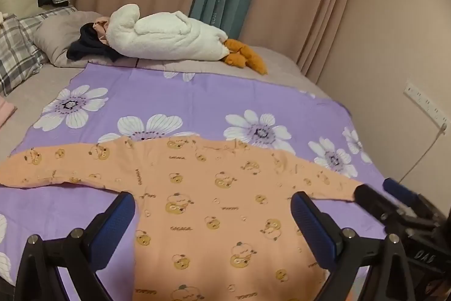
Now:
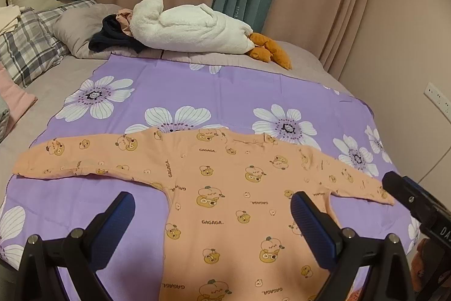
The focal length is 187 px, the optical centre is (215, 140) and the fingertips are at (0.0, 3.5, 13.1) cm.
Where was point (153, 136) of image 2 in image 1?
[124, 145]
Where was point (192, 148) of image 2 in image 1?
[162, 156]
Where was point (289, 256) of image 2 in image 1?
[262, 261]
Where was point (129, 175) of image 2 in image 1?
[101, 183]
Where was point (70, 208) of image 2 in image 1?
[46, 216]
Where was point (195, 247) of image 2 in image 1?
[165, 254]
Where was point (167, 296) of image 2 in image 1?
out of view
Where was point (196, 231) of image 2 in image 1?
[165, 238]
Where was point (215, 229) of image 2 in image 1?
[184, 236]
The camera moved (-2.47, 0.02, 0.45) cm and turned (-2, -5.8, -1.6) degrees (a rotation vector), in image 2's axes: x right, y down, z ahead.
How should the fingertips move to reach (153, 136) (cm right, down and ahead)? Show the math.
Same point in image 1: (124, 145)
Lens distortion: small
With the camera's turn undone = (124, 145) rotated by (2, 5.8, 1.6) degrees = (146, 136)
Parallax in x = 146 - 153 = -7 px, too small to triangulate
Depth by eye ≈ 36.5 cm
Right of the camera ≈ -12.6 cm
Down from the camera ≈ -0.8 cm
Offset = (right, down, depth) - fingertips = (-12.6, -0.8, 36.5) - (0.0, 3.5, 13.1) = (-12.6, -4.3, 23.4) cm
Between the fingers? no
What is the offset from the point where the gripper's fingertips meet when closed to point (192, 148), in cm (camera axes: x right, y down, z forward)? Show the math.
Same point in image 1: (162, 156)
Lens distortion: too large to triangulate
Depth by eye ≈ 39.1 cm
Right of the camera = (x - centre x) × depth / focal length = (192 - 215) × 39.1 / 187 = -4.8 cm
Down from the camera = (y - centre y) × depth / focal length = (148 - 140) × 39.1 / 187 = 1.7 cm
Offset = (right, down, depth) - fingertips = (-4.8, 1.7, 39.1) - (0.0, 3.5, 13.1) = (-4.8, -1.8, 26.0) cm
Between the fingers? no
